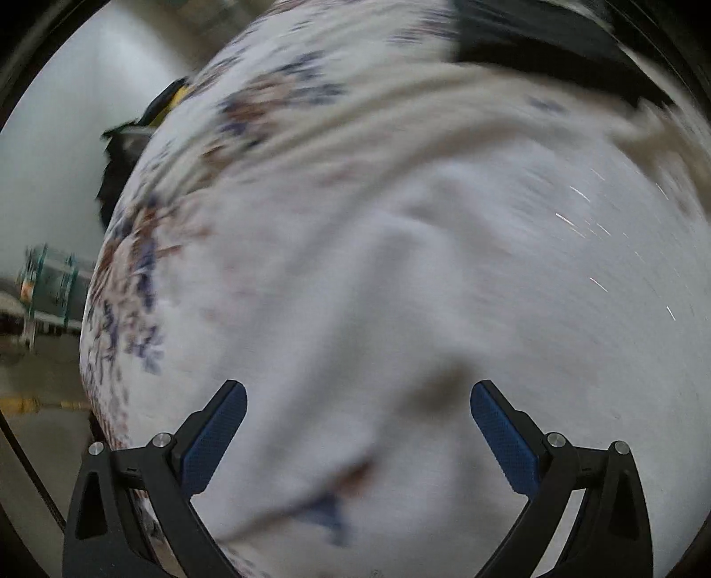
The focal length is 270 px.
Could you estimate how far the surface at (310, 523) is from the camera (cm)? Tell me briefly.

Seen from the camera, the surface at (310, 523) lies at a depth of 15.6 cm.

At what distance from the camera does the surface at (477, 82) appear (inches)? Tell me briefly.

The surface at (477, 82) lies at roughly 8.5 in from the camera.

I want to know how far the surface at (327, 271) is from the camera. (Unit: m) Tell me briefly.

In camera coordinates, the surface at (327, 271) has a depth of 0.214 m.

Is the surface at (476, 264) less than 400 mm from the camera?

yep

